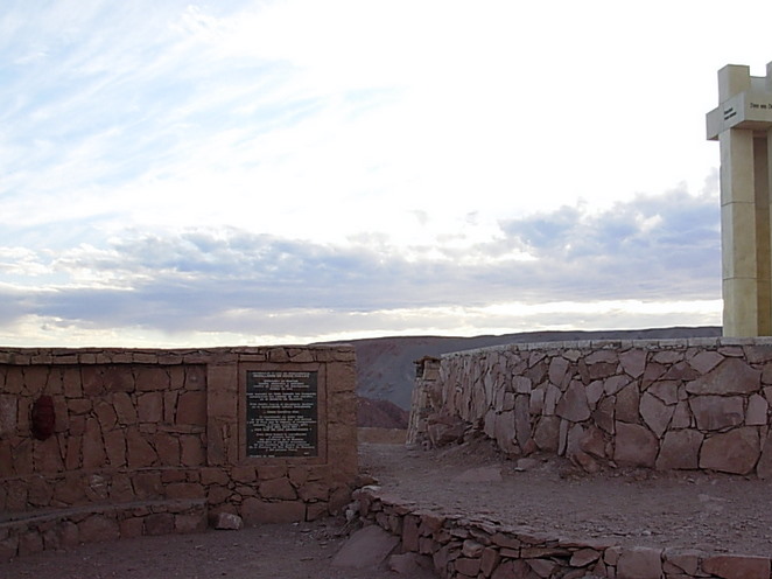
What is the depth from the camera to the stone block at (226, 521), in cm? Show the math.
Edge pixels: (215, 522), (243, 523)
True span across the view ≈ 29.7 cm
Span in the image = √((243 - 215)² + (523 - 522)²) = 28 px
Focal length ≈ 860 px
Distance = focal length · true span / span in the image = 860 · 29.7 / 28 = 912.2 cm
